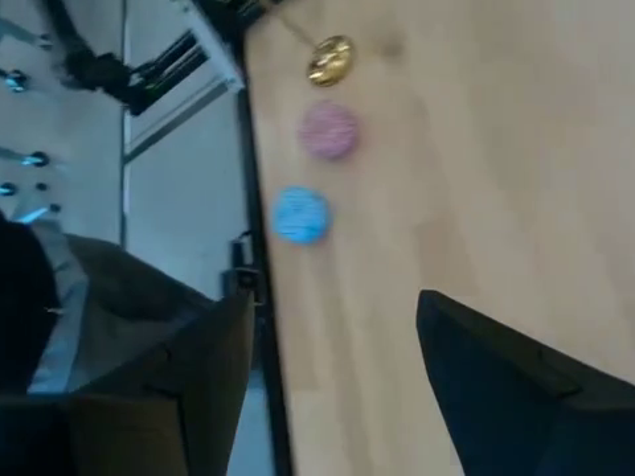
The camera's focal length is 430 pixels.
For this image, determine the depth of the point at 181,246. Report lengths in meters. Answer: 1.979 m
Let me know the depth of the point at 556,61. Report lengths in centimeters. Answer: 39.1 cm
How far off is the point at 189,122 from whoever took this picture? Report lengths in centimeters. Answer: 213.6 cm
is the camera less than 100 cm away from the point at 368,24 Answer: yes
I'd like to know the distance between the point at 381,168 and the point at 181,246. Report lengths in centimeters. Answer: 166.6 cm
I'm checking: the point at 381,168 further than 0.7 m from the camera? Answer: no
